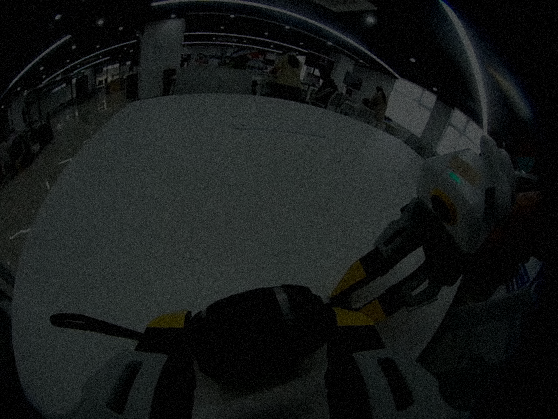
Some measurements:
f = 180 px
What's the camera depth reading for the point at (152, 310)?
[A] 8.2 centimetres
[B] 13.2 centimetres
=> B
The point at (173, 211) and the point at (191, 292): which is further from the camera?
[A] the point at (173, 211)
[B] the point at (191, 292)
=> A
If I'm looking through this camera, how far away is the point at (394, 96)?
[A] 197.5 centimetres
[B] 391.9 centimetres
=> B
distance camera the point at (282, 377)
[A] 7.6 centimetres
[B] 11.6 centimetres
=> B
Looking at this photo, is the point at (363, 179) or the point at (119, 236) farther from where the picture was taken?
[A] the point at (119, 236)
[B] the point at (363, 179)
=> B
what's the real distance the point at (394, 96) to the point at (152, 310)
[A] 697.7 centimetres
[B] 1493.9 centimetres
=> A
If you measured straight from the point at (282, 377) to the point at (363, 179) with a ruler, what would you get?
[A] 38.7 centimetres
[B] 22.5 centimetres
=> A
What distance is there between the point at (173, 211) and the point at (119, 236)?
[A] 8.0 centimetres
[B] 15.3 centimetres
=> A
